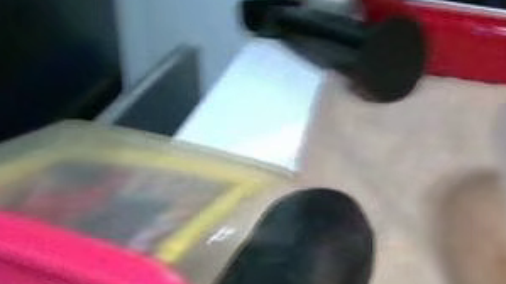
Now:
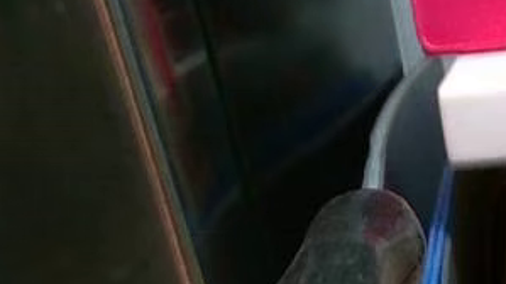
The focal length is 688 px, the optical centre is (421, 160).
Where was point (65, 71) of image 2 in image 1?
out of view
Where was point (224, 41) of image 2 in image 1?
out of view
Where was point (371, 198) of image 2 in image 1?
on the gripper
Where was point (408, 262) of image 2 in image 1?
on the gripper
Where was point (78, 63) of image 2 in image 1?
out of view
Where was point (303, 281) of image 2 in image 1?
on the gripper
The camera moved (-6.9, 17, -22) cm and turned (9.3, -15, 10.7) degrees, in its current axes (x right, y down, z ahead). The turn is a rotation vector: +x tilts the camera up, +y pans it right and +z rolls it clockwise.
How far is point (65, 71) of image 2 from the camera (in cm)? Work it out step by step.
Same point in image 1: out of view, so can't triangulate
Estimated depth ≈ 32.0 cm
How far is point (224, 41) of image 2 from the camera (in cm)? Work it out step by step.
Same point in image 1: out of view, so can't triangulate
Estimated depth ≈ 39.0 cm
